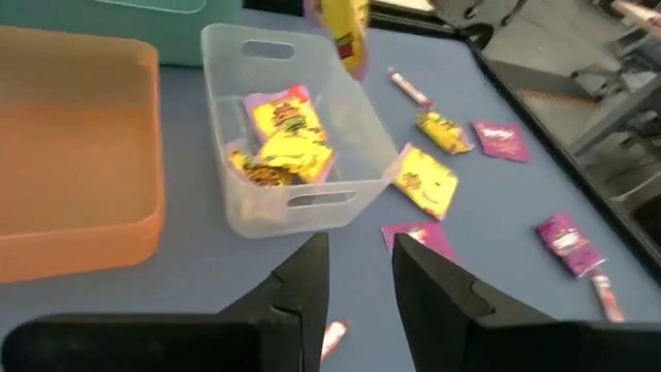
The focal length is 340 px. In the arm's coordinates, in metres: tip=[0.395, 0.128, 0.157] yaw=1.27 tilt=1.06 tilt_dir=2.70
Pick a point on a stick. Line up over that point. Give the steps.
Stick: pixel (334, 333)
Going straight down, the gripper lands at: (290, 360)
Offset right in the picture ≈ 0.029 m
Offset up in the picture ≈ 0.017 m
Picture right, in the arm's axes = (cos(yaw), sin(yaw)) = (cos(1.27), sin(1.27)) = (0.296, 0.955)
Picture up, in the arm's axes = (-sin(yaw), cos(yaw)) = (-0.955, 0.296)
Move = offset right × picture right + offset up × picture up = 0.029 × (0.296, 0.955) + 0.017 × (-0.955, 0.296) = (-0.008, 0.033) m
Goal = tip + move = (0.395, 0.128) + (-0.008, 0.033) = (0.387, 0.161) m
Length of the move = √((-0.008)² + 0.033²) = 0.034 m
Lined up to begin with (within 0.02 m)? 0.034 ≥ 0.02, so no
